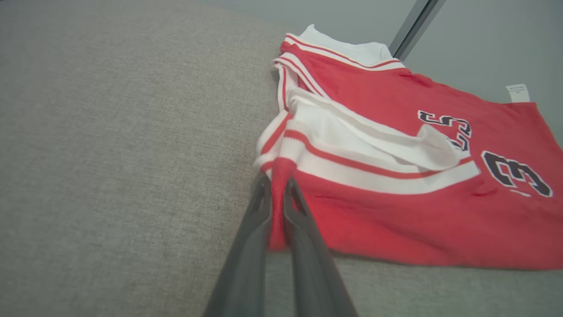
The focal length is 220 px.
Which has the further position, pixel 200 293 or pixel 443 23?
pixel 443 23

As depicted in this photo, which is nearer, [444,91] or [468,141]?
[468,141]

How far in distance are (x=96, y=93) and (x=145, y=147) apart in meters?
0.062

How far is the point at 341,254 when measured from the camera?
121mm

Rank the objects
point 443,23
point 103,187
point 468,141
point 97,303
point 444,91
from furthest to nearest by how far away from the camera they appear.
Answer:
point 443,23 > point 444,91 > point 468,141 > point 103,187 > point 97,303

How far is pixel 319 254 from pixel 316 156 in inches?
2.75

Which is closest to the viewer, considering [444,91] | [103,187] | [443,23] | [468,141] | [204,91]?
[103,187]

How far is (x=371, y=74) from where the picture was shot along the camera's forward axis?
240 mm

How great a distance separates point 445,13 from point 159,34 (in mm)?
685

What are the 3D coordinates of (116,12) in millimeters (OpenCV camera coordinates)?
(-180, -169, 221)

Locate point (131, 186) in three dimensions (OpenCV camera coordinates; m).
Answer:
(-0.081, 0.010, 0.113)

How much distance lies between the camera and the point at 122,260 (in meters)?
0.096

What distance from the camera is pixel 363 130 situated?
0.162 metres

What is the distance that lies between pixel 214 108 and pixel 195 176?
5.9cm

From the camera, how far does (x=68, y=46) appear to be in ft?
0.553

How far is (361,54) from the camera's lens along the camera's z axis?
0.273 m

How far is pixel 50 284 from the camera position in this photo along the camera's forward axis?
85 mm

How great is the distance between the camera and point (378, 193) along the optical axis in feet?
0.422

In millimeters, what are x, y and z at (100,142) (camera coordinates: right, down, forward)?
(-107, -15, 123)

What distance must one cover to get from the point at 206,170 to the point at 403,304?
13.3cm

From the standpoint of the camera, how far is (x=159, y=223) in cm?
10.7

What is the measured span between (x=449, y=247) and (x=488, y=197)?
6.2cm

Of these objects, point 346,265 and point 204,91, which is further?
point 204,91
